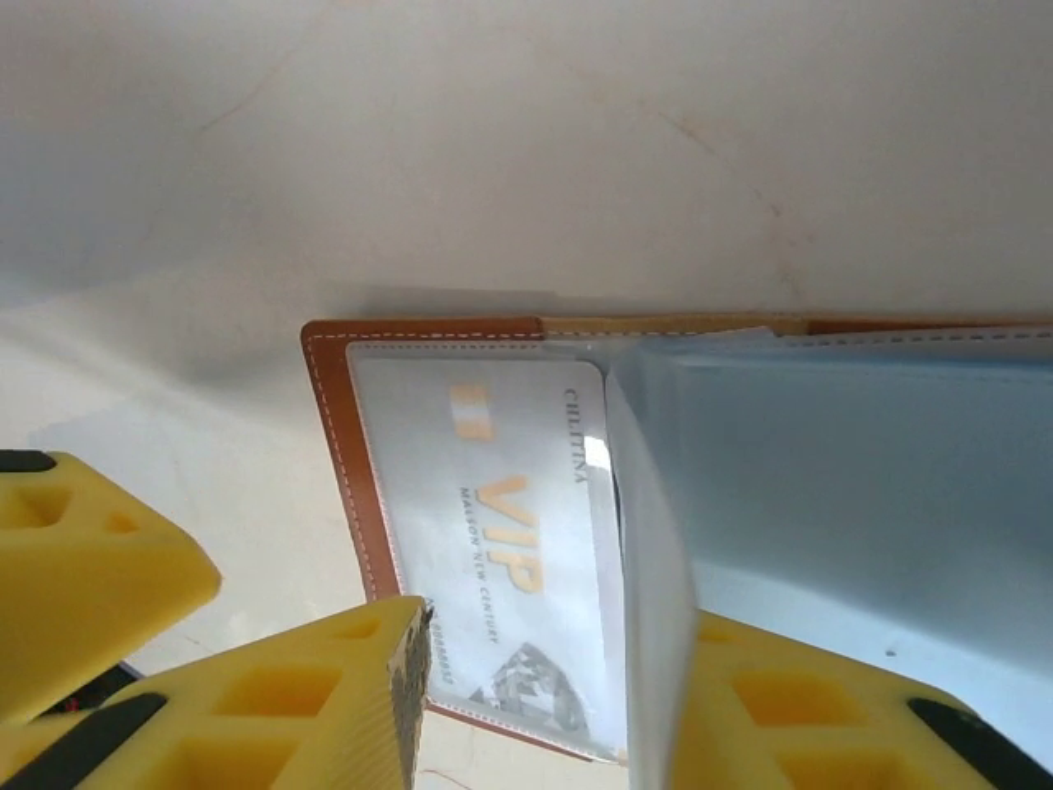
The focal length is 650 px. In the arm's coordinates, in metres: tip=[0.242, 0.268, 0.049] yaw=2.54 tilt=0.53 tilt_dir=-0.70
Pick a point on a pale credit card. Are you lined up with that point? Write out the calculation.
Pale credit card: pixel (487, 448)
Going straight down, the gripper lands at: (612, 527)
Error right in the image ≈ -0.026 m
Error up in the image ≈ 0.010 m
Image right, in the arm's axes = (cos(yaw), sin(yaw)) = (cos(2.54), sin(2.54)) = (-0.824, 0.566)
Image up, in the arm's axes = (-sin(yaw), cos(yaw)) = (-0.566, -0.824)
Move = error right × image right + error up × image up = -0.026 × (-0.824, 0.566) + 0.010 × (-0.566, -0.824) = (0.016, -0.023) m
Target = tip + move = (0.242, 0.268) + (0.016, -0.023) = (0.258, 0.245) m
Length of the move = √(0.016² + (-0.023)²) = 0.028 m
Lined up (within 0.02 m)? 0.028 ≥ 0.02, so no
